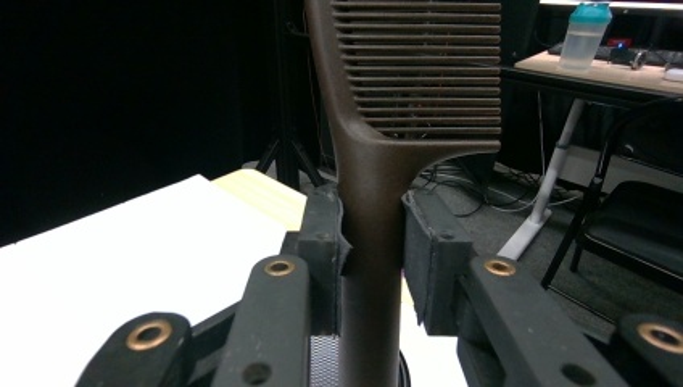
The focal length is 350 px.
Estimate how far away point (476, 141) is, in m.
0.082
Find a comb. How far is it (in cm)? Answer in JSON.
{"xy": [419, 73], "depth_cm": 7.9}
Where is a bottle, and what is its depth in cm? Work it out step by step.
Pixel: (585, 36)
Endpoints: (567, 27), (599, 42)
Size in the image = √((599 - 567)² + (42 - 27)²) = 35 px
Physical size ≈ 8.4 cm
Distance = focal length · physical size / size in the image = 350 · 8.4 / 35 = 84.0 cm
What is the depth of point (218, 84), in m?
1.085
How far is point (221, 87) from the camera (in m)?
1.100
